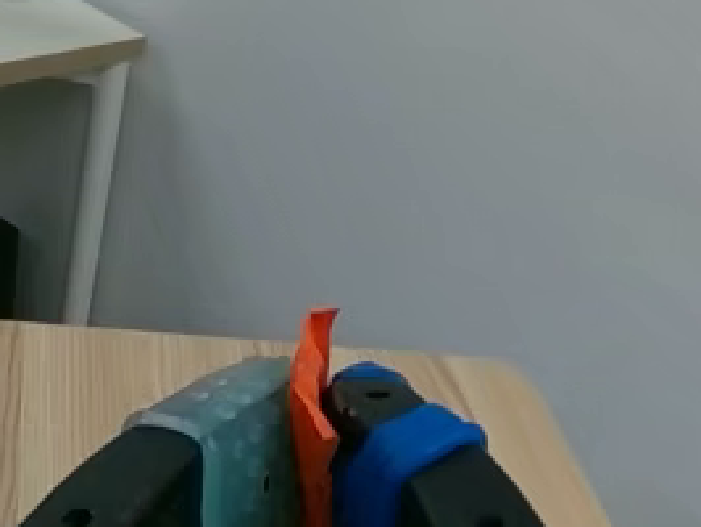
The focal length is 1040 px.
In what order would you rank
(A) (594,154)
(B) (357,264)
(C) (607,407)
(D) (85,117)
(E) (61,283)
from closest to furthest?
(A) (594,154) → (C) (607,407) → (B) (357,264) → (D) (85,117) → (E) (61,283)

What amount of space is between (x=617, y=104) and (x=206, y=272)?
22.13 inches

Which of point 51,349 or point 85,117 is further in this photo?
point 85,117

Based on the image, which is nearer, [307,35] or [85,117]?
[307,35]

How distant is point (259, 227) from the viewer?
121.7 cm

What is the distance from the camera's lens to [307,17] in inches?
43.11

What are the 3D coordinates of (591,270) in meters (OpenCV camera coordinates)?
(0.236, 0.007, 1.006)

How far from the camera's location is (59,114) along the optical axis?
1.29 meters

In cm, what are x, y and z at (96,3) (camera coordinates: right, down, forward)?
(-29.2, -29.6, 124.5)

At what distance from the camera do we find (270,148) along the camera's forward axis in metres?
1.17

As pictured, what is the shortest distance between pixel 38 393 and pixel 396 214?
522 millimetres

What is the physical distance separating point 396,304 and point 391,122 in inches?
7.88

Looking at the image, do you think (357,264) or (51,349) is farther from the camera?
(357,264)

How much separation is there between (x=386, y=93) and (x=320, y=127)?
3.66 inches

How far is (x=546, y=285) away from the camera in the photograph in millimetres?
1037

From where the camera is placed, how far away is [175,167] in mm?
1260

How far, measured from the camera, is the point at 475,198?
1.05 metres

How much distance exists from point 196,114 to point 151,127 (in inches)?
2.88

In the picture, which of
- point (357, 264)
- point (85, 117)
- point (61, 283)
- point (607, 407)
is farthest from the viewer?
point (61, 283)

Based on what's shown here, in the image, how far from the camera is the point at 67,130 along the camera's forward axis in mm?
1288

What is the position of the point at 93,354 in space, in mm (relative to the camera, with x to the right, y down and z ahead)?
(-177, 64, 720)

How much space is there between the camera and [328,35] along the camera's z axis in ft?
3.57

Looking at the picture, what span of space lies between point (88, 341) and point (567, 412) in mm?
542
